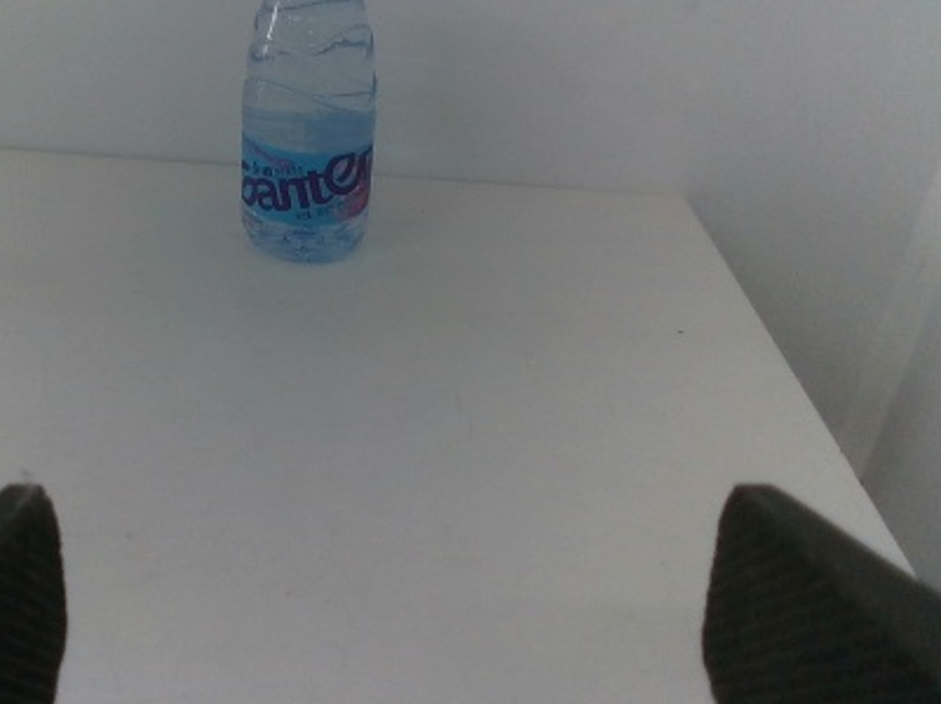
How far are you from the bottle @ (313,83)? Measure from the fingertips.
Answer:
The fingertips are 0.40 meters from the bottle @ (313,83).
